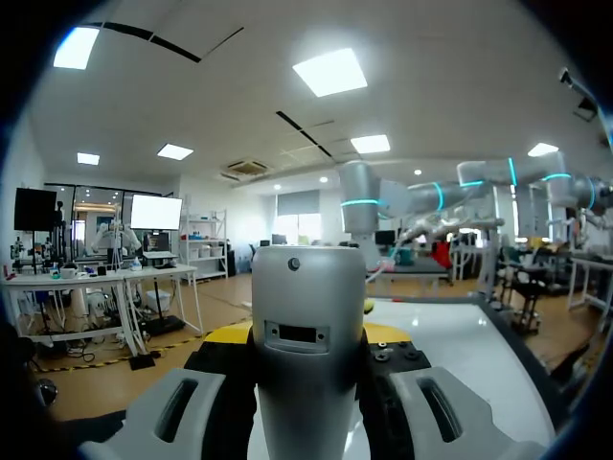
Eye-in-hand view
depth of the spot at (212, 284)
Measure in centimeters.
Looks like 404.0 cm.

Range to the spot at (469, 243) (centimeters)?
Approximately 358.4 cm.

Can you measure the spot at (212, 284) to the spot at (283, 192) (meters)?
~3.286 m

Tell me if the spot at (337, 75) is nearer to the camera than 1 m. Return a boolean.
false

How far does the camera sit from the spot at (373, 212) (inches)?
19.3 in, roughly.

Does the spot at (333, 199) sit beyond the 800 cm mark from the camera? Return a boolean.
false

